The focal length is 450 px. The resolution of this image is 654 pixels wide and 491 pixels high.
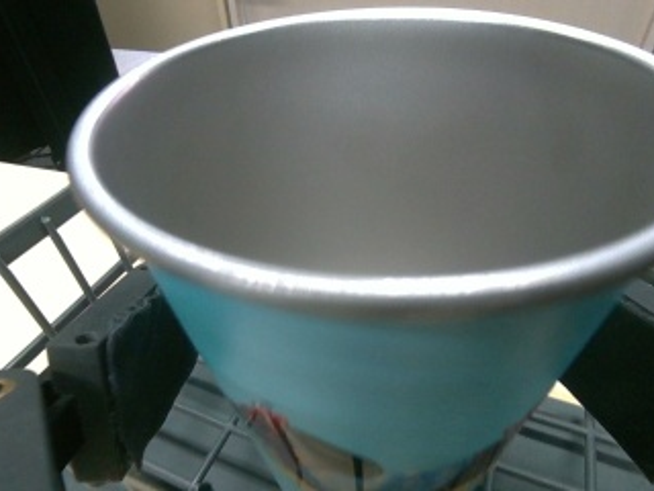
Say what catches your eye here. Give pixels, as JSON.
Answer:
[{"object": "blue cup", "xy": [407, 338]}]

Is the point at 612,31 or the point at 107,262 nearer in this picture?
the point at 107,262

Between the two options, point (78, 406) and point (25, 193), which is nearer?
point (78, 406)

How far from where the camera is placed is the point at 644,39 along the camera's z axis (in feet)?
3.736

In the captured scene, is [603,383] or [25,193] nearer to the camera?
[603,383]

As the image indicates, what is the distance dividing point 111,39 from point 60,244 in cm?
177.4

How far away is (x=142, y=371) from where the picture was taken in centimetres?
7.3

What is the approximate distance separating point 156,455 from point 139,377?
12.6 centimetres

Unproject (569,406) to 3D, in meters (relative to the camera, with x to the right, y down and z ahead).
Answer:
(0.091, 0.060, 0.165)

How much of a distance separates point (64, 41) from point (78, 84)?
0.380 ft

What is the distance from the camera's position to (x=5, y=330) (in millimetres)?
245

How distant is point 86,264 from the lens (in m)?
0.283

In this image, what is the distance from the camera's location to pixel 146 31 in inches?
60.27

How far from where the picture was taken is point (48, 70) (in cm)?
118.6

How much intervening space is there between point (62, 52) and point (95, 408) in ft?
4.598

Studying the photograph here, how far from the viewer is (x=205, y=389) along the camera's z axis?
19.2 centimetres

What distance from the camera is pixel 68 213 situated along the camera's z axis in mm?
158

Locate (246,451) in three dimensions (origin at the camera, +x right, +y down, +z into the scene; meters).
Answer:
(-0.031, 0.080, 0.173)
